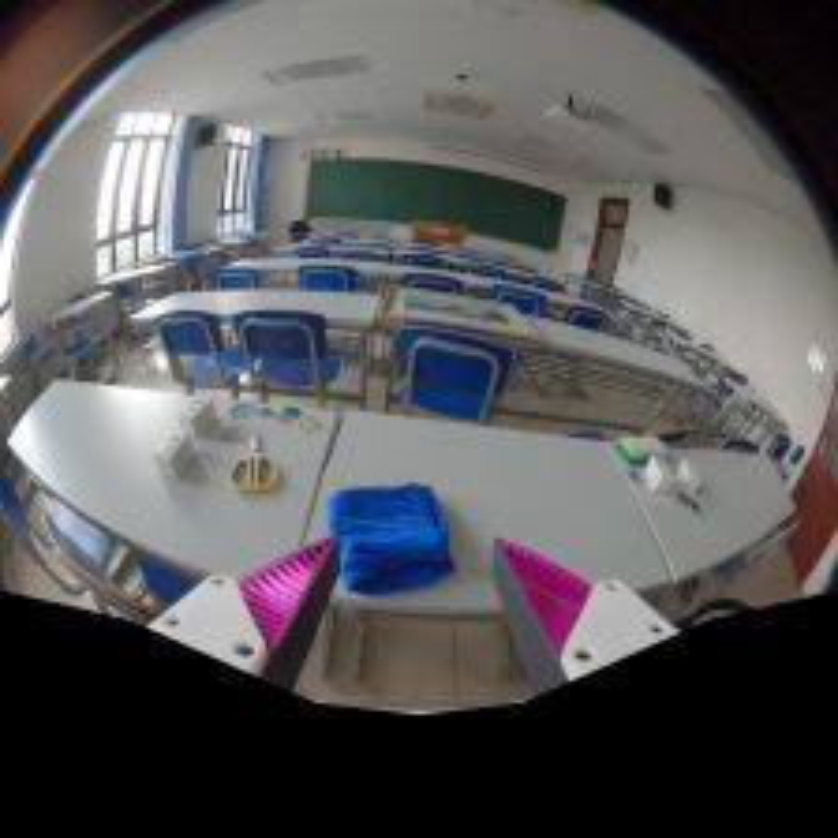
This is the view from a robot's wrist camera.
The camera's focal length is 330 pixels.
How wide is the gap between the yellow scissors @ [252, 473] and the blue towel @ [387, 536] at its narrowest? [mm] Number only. 112
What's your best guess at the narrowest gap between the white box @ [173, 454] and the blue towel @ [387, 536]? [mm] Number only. 280
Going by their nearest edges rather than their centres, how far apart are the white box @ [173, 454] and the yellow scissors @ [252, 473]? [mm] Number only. 89
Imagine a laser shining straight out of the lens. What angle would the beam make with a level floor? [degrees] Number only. 35
